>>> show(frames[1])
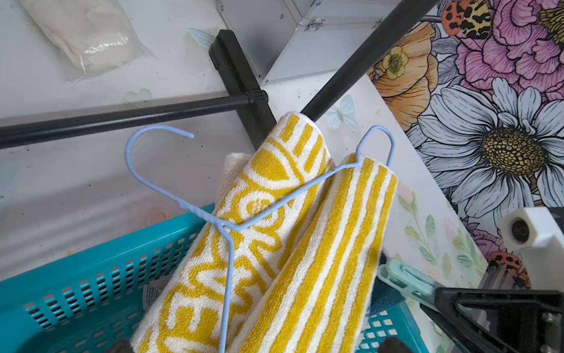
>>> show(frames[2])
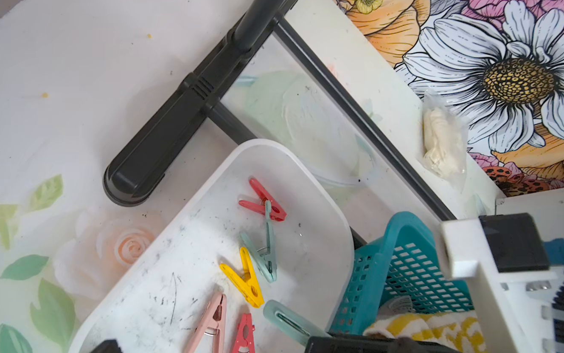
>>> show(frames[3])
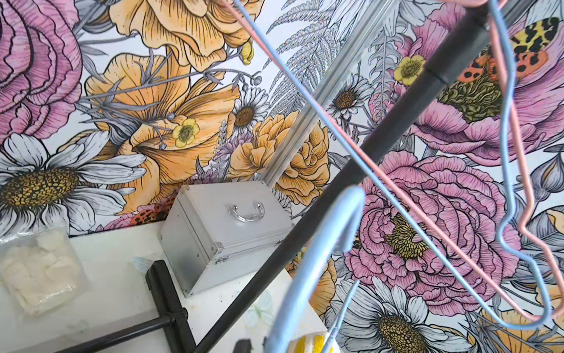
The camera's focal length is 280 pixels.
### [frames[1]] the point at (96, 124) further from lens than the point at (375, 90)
no

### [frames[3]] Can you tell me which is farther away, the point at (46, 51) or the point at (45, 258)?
point at (45, 258)

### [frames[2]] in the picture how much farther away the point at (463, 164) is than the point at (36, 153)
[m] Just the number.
0.331

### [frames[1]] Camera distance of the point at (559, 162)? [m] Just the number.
0.558

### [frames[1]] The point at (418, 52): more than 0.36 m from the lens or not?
yes

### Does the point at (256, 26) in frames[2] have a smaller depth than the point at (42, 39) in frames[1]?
yes

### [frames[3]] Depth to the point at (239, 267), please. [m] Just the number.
0.638

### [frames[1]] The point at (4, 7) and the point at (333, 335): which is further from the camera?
point at (4, 7)

